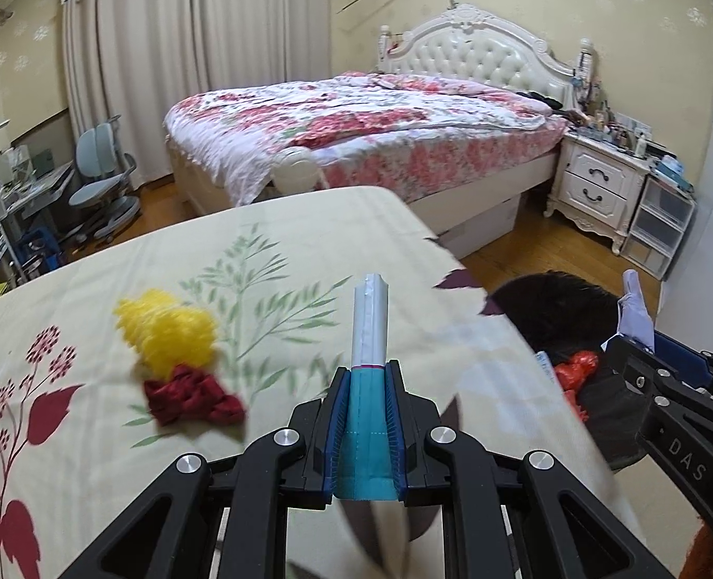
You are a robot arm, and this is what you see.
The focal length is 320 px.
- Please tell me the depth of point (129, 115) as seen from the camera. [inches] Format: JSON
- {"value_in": 72.3}
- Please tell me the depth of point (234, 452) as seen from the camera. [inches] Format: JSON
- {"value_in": 6.2}
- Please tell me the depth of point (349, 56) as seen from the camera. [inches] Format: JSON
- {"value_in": 108.4}
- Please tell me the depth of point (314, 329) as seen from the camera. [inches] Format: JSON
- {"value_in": 9.1}
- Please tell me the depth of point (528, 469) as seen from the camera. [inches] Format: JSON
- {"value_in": 2.2}
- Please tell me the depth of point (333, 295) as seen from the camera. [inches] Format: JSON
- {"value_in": 10.2}
